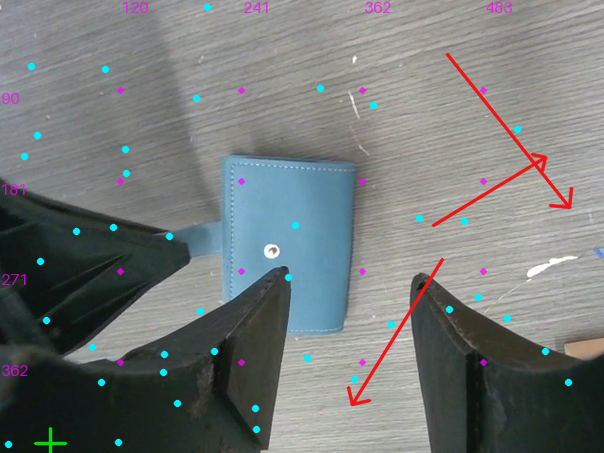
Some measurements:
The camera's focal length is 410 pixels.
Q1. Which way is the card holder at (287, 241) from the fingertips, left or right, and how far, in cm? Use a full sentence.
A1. Measured left/right from the fingertips, the card holder at (287, 241) sits 3.5 centimetres left.

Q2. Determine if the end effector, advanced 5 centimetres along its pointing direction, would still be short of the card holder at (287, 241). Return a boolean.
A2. true

